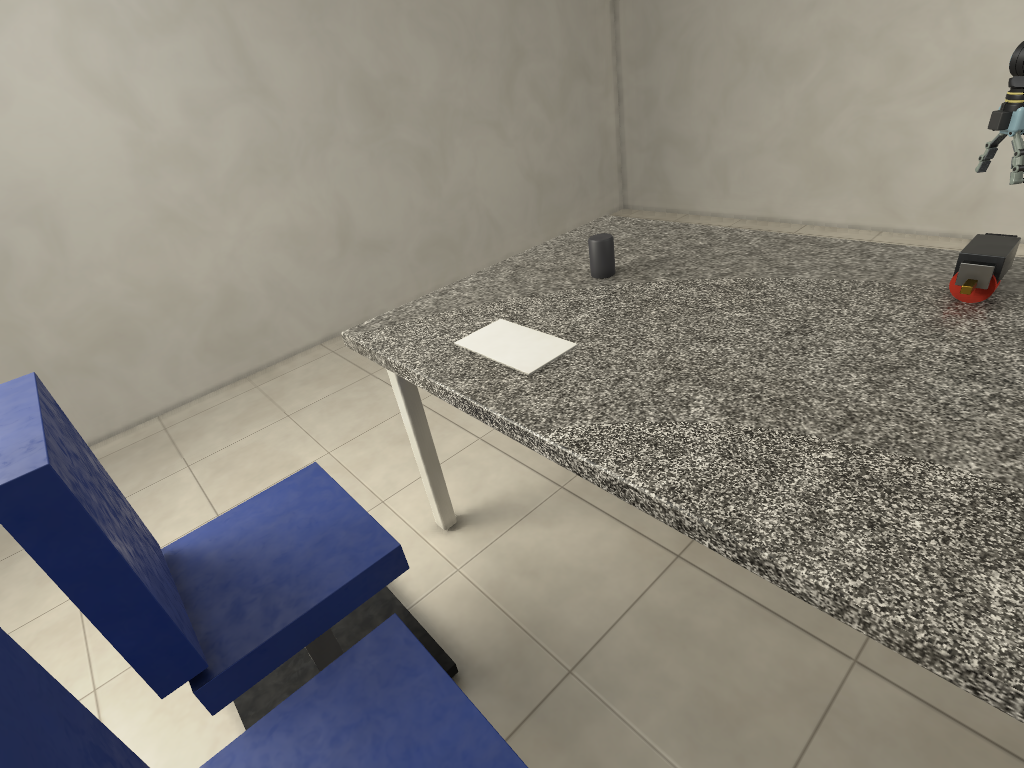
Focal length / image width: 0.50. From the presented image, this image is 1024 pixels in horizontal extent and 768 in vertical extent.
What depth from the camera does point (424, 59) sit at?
3.42m

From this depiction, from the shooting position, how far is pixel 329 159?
3.21 m

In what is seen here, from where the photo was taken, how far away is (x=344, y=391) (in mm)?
2916

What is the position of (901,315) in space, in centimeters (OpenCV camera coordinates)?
(83.1, -14.6, 113.7)

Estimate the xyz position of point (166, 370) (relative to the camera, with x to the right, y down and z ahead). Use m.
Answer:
(-1.927, -0.075, 2.972)

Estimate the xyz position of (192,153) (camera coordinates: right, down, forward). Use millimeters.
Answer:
(-1651, -1191, 2754)

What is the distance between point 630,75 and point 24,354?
14.999 feet

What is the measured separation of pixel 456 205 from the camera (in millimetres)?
3901

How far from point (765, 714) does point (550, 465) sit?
1.08 metres

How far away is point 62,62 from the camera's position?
2.34 meters

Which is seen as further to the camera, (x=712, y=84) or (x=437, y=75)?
(x=712, y=84)

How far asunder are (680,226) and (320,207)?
7.559ft

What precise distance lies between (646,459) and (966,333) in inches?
28.42

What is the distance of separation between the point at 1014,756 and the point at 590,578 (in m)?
0.98

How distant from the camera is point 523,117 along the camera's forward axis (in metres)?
4.06

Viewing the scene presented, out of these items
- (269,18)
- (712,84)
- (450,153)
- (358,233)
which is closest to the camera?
(269,18)

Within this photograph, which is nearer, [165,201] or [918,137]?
[165,201]

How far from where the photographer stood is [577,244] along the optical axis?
6.203 feet

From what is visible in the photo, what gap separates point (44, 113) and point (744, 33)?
4.13 metres

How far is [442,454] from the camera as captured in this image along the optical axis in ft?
7.54

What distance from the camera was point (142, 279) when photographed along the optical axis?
2773 millimetres

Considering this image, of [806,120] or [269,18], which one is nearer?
[269,18]

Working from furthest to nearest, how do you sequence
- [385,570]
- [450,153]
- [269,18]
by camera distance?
[450,153] → [269,18] → [385,570]
